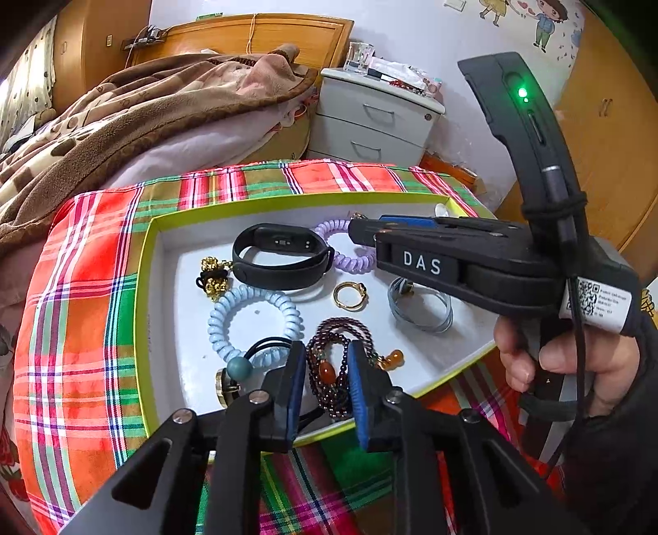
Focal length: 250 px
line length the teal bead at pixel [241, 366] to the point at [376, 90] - 813mm.
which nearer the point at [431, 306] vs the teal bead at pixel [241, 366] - The teal bead at pixel [241, 366].
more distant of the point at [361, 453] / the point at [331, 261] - The point at [331, 261].
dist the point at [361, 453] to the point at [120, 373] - 146mm.
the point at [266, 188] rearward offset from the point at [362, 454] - 110mm.
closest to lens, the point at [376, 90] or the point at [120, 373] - The point at [120, 373].
